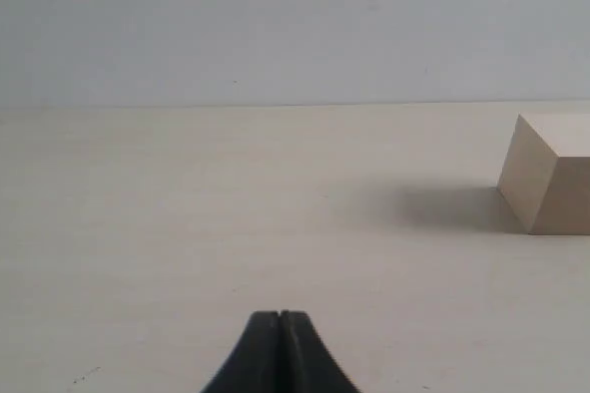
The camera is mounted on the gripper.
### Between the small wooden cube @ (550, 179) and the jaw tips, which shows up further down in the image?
In the image, the jaw tips appear further down.

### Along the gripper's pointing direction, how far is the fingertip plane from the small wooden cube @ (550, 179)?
Roughly 11.2 inches.

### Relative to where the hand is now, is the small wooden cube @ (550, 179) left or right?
I'd say right.

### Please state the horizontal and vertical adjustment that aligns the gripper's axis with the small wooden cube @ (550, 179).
The gripper should go 8.6 inches to the right and 1.5 inches down.

